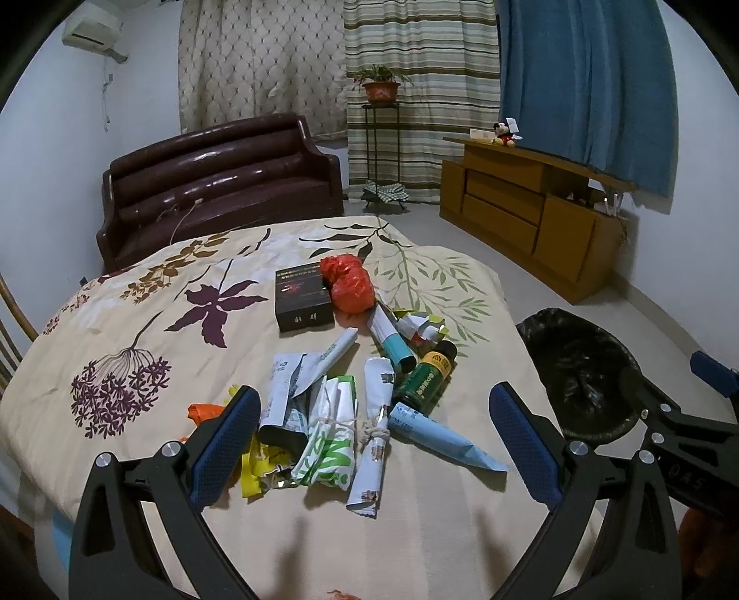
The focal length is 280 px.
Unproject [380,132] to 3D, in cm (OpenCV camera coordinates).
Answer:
(5.6, -153.0, 209.7)

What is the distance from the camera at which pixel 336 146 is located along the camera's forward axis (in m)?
2.426

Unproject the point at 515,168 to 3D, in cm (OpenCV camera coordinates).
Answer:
(78.7, -79.2, 129.3)

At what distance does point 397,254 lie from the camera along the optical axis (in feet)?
1.278

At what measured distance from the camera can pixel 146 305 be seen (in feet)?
1.011

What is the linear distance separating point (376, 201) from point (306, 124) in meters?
1.032

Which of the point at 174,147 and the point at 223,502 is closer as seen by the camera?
the point at 223,502

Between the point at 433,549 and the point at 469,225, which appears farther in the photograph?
the point at 469,225

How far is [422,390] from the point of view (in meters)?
0.186

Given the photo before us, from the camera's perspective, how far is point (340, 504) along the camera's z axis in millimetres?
141

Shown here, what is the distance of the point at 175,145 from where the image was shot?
1561mm

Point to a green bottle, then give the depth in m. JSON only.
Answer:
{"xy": [427, 376], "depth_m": 0.194}

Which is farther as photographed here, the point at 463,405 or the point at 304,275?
the point at 304,275

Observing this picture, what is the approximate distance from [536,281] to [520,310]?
35.2cm

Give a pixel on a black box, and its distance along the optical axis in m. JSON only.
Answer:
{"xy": [303, 299], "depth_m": 0.272}

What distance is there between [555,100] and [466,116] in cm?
83.4

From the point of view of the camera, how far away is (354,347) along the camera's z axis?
0.250 m

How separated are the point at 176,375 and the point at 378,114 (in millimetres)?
2486

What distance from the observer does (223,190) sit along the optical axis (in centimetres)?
187.9

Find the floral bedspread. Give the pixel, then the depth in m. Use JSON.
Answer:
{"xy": [139, 322], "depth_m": 0.278}
